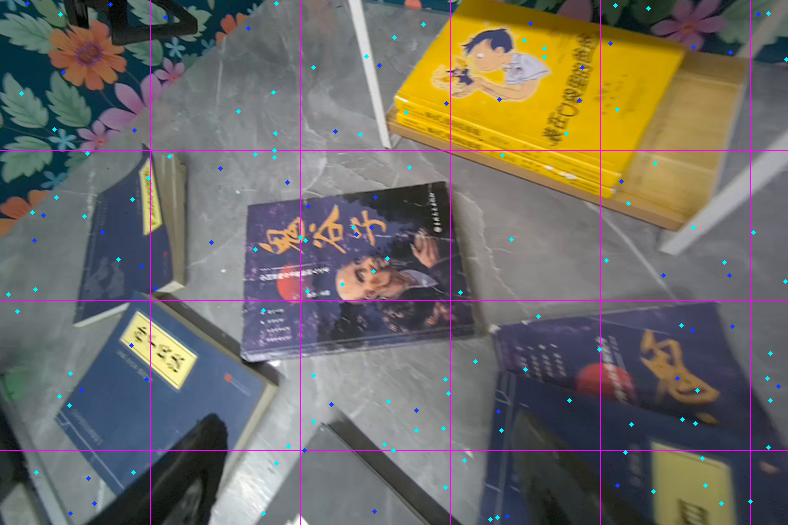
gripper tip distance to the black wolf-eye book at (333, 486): 16.6 cm.
